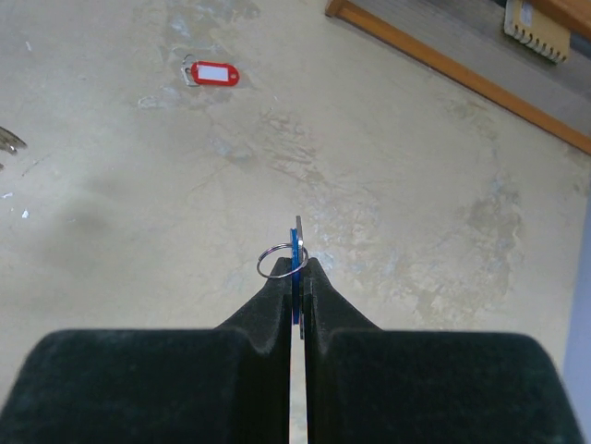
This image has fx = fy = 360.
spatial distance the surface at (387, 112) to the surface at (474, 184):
14.3 cm
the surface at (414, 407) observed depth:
3.0 cm
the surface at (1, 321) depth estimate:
30.4 cm
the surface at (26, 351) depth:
30.7 cm
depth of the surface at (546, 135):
49.3 cm
